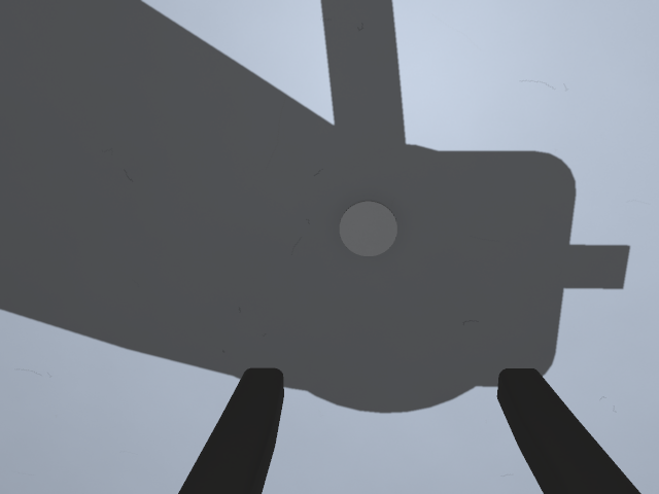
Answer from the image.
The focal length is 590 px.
Suppose you drive the end effector forward by 300 millimetres. Would you still come up short of the surface at column 45, row 154?
1: No 2: Yes
1
Suppose you drive the end effector forward by 54 millimetres. Would you still come up short of the surface at column 99, row 279?
1: Yes 2: No
1
Suppose you drive the end effector forward by 50 millimetres. Would you still come up short of the coin at column 368, row 228?
1: No 2: Yes
2
Suppose you drive the end effector forward by 200 millimetres. Would you still come up short of the surface at column 12, row 176?
1: No 2: Yes
1
Across and up/down, how far is the coin at column 368, row 228 from where the TCP is pointing?
1 millimetre to the left; 3 millimetres up
wrist camera vertical offset from the gripper axis to the surface at column 12, row 176
1: 23 millimetres up 2: 23 millimetres down
1
lateral delta fingertips to the surface at column 99, row 279
1: 124 millimetres to the left 2: 124 millimetres to the right
1
what in-plane offset gets the end effector aligned with the surface at column 45, row 154 in the wrist cam view
1: 139 millimetres to the right; 33 millimetres up 2: 139 millimetres to the left; 33 millimetres up 3: 139 millimetres to the left; 33 millimetres down 4: 139 millimetres to the right; 33 millimetres down
2
